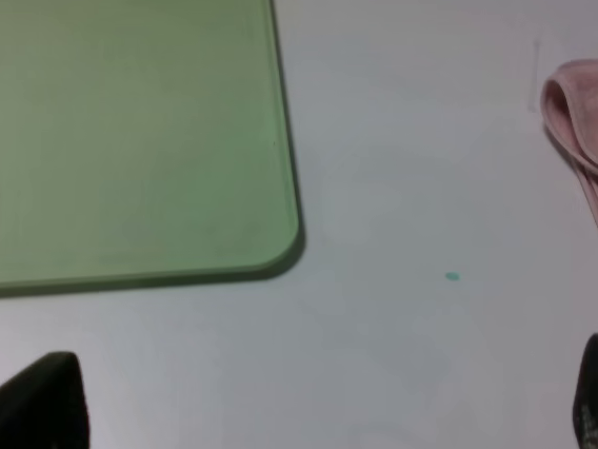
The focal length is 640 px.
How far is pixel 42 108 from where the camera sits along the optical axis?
0.484 m

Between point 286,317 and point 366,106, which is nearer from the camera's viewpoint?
point 286,317

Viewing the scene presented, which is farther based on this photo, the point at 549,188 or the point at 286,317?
the point at 549,188

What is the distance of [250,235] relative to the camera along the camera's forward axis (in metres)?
0.428

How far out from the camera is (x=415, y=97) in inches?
20.39

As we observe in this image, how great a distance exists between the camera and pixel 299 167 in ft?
1.544

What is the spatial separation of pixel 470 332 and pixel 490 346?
0.047 ft

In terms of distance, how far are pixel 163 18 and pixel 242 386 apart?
1.098 feet

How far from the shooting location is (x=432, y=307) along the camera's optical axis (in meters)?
0.408

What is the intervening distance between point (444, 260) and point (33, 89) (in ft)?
1.092

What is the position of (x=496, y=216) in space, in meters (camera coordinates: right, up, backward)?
(0.140, 0.006, -0.451)

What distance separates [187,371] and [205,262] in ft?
0.237

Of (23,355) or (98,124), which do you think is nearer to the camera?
(23,355)

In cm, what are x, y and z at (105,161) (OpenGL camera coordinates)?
(-13.7, 4.5, -45.9)

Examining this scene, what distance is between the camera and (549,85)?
1.531 feet

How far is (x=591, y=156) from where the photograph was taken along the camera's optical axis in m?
0.441

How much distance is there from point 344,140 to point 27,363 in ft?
0.872

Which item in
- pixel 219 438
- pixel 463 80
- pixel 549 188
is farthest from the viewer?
pixel 463 80

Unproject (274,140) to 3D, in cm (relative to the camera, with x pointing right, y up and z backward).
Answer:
(-1.9, 6.3, -48.0)

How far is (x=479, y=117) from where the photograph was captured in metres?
0.508

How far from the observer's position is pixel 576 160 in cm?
45.7

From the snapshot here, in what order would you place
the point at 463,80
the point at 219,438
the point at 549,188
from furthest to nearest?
the point at 463,80
the point at 549,188
the point at 219,438

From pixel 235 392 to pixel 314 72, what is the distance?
0.279m
